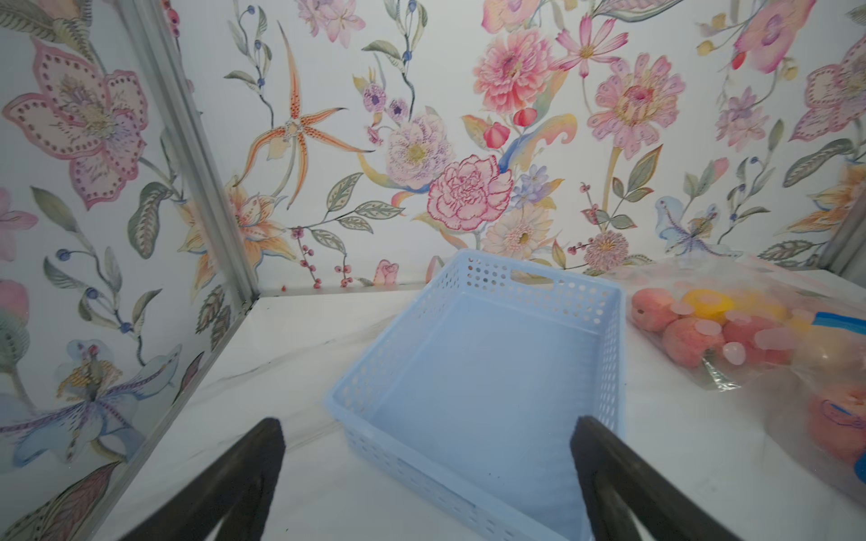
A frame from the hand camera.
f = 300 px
Q: How much approach distance remains between the fingertips and the blue basket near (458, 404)?
A: 0.194 metres
Q: Lateral shift needed to align the end effector with the blue basket?
A: right by 0.036 metres
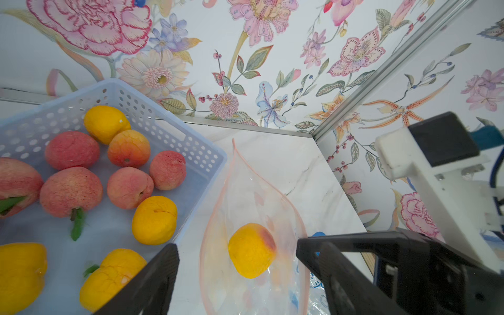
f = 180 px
Q: How much approach distance remains between the fingertips and the red peach near (130, 185)?
A: 0.149 metres
Q: Lateral shift needed to align the end effector with the yellow fruit near (155, 218)?
A: left by 0.134 metres
